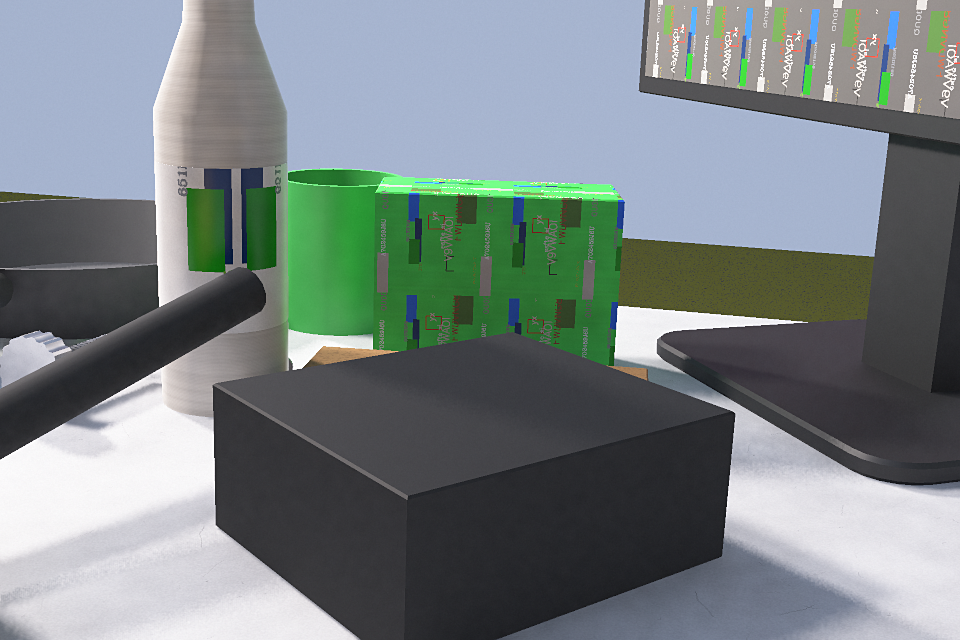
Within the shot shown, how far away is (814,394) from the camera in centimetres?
58.6

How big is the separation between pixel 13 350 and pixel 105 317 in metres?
0.13

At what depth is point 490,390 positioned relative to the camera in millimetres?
426

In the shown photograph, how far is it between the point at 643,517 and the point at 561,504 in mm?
40

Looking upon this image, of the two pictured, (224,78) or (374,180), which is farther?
(374,180)

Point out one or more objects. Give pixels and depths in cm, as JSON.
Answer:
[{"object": "box", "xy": [468, 484], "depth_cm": 34.4}]

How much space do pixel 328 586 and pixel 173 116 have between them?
0.24 meters

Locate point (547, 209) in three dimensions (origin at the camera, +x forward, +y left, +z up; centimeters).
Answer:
(59.9, -3.4, 5.5)

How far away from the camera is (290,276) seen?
696 mm

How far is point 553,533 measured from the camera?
1.216ft

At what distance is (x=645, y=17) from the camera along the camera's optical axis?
0.83 m

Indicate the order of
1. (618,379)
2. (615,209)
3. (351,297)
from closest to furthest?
(618,379) → (615,209) → (351,297)

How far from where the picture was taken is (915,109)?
1.905 feet

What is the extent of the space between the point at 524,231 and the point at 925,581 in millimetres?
265

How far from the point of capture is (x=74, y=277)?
0.64 meters

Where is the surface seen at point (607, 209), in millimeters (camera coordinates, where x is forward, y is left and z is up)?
(599, -64, 55)

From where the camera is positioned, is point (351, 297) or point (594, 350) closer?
point (594, 350)

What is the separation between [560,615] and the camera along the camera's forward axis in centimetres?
38.1
